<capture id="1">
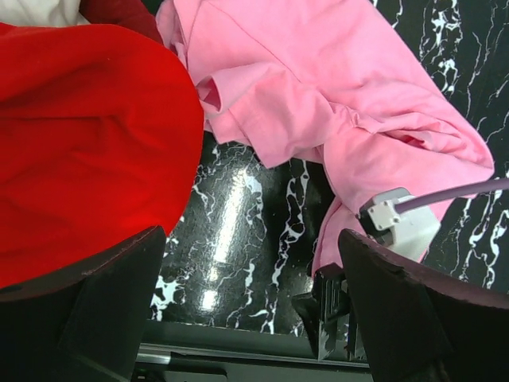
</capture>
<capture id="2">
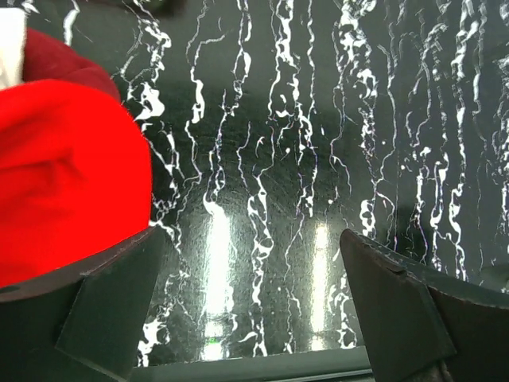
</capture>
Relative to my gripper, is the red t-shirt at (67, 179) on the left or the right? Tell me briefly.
From what I can see, left.
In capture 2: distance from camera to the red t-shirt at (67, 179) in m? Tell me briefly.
About 0.221 m.
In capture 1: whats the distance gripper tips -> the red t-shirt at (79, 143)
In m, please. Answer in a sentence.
The red t-shirt at (79, 143) is 0.134 m away.
